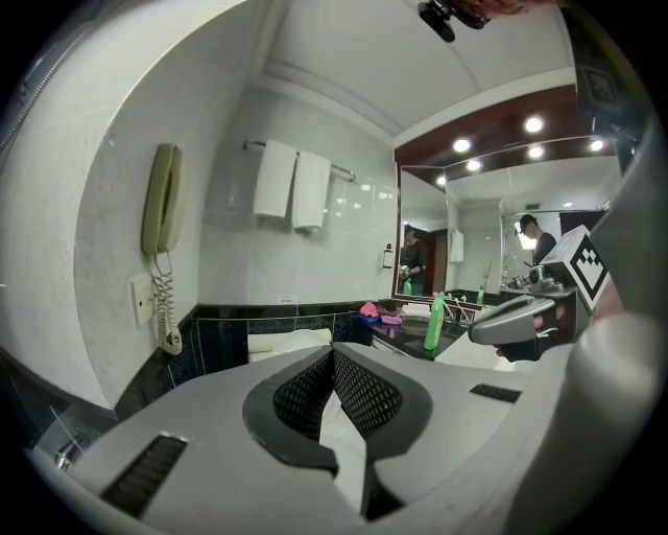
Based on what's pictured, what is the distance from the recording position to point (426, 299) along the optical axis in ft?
3.304

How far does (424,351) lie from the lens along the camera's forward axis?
1.786ft

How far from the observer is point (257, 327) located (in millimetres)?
681

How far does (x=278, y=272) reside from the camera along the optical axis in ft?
2.349

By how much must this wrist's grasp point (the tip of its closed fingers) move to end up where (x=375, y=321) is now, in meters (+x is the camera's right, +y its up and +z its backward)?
(0.239, -0.262, -0.755)

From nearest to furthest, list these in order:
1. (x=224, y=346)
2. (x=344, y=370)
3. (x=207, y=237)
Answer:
(x=344, y=370), (x=207, y=237), (x=224, y=346)

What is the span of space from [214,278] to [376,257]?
908 millimetres

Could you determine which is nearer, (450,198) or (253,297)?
(253,297)

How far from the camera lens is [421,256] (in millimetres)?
1091

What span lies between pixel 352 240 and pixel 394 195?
537 millimetres

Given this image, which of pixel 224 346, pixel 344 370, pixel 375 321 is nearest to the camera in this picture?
pixel 344 370

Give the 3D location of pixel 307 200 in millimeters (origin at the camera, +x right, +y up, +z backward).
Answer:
(-110, 295, -661)

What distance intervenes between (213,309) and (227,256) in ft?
0.800

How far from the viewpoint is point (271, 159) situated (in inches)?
22.78

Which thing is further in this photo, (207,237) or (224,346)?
(224,346)

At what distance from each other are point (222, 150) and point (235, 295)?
66.4cm

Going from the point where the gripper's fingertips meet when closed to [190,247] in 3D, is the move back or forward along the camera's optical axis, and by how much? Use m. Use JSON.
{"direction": "forward", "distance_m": 0.342}

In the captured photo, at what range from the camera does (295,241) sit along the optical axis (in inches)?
29.44

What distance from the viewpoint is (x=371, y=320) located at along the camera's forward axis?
2.802ft

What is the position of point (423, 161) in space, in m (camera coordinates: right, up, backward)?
(0.718, 0.833, -1.007)

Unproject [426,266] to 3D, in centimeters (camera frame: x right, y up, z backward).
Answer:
(70.3, -0.2, -107.7)

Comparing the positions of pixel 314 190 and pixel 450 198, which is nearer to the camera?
pixel 314 190

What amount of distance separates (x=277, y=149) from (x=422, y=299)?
4.061 ft

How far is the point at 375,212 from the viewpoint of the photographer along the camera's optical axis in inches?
38.89

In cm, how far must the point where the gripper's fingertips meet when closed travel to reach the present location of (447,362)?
61.6

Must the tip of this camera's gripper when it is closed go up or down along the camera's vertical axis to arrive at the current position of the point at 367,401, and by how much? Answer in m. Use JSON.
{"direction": "down", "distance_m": 0.018}

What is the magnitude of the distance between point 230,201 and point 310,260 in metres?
0.467
